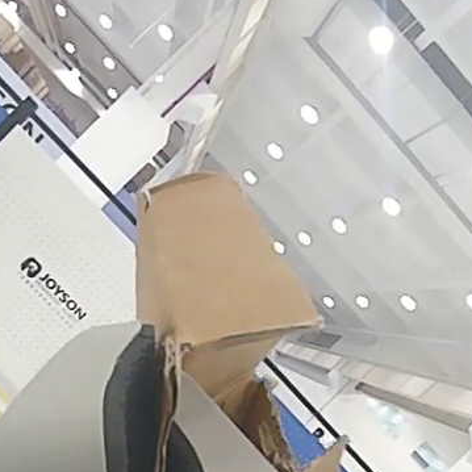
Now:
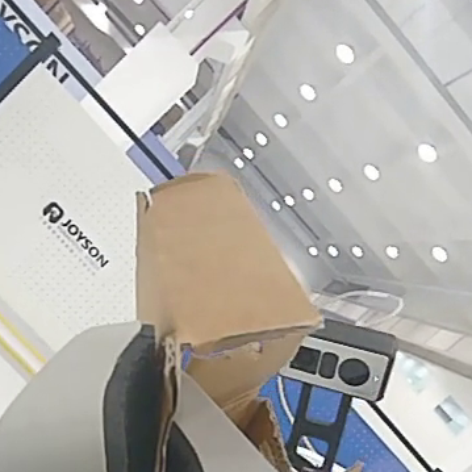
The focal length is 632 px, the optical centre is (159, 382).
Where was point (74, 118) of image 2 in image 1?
[50, 177]
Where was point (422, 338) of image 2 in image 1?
[395, 385]
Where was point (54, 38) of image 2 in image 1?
[30, 101]
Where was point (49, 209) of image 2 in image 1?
[27, 264]
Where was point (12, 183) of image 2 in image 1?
out of view
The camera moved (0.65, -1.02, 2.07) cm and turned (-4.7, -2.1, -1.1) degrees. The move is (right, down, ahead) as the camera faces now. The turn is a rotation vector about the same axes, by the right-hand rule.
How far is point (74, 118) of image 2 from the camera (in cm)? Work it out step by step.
Match in image 1: (50, 177)
Lens distortion: small
With the camera's turn undone = (50, 177) rotated by (4.7, 2.1, 1.1) degrees = (75, 117)
Parallax in x = 75 - 74 = 1 px, too small to triangulate
Estimated depth ≈ 293.0 cm
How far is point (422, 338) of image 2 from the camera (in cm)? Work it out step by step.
Match in image 1: (395, 385)
Lens distortion: small
With the camera's turn undone = (395, 385) rotated by (4.7, 2.1, 1.1) degrees = (423, 338)
Parallax in x = 423 - 422 = 1 px, too small to triangulate
Estimated depth ≈ 672.9 cm
